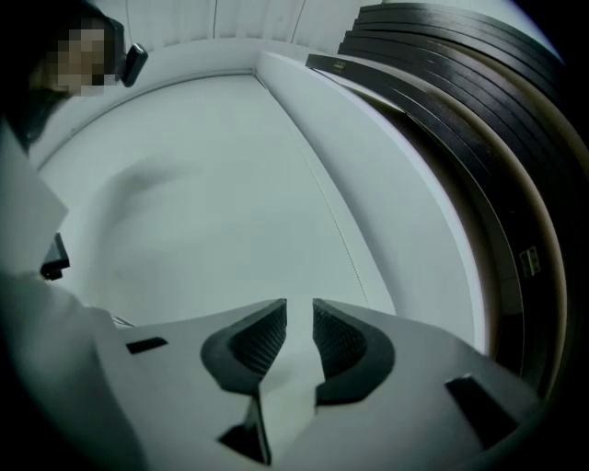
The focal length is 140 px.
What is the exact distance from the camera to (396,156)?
224 mm

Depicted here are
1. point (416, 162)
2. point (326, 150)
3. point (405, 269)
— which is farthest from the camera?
point (326, 150)

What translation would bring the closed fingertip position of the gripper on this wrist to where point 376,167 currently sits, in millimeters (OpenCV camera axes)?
(189, -199, 166)

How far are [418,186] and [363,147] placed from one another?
158mm

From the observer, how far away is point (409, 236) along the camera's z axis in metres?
0.243

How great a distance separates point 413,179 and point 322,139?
1.019 feet

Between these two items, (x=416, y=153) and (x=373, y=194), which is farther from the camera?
(x=373, y=194)

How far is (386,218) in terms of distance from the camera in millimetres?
288

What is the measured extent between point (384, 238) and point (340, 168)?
0.227m

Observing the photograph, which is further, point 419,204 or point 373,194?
point 373,194

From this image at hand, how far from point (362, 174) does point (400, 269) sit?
248 millimetres

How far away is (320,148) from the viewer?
0.423 metres

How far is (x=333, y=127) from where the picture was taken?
0.342 metres

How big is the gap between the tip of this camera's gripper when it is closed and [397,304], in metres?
0.357

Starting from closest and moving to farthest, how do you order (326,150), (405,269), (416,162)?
(416,162)
(405,269)
(326,150)

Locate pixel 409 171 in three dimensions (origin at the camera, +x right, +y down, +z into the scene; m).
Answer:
(0.216, -0.116, 0.211)

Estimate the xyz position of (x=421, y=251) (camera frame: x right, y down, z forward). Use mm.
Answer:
(254, 39, 226)

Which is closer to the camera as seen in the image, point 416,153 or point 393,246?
point 416,153

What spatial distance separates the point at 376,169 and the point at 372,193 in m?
0.057

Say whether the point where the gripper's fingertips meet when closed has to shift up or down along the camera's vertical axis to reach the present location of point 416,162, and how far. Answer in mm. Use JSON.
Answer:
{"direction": "up", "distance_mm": 185}

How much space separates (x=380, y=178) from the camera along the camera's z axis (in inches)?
10.76

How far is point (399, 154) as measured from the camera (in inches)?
8.45

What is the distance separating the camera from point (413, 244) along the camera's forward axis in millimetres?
238

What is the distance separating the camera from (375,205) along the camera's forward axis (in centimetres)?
30.7

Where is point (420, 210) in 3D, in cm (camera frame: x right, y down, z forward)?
(23.6, -4.2, 21.2)

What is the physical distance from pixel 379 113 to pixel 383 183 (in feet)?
0.573
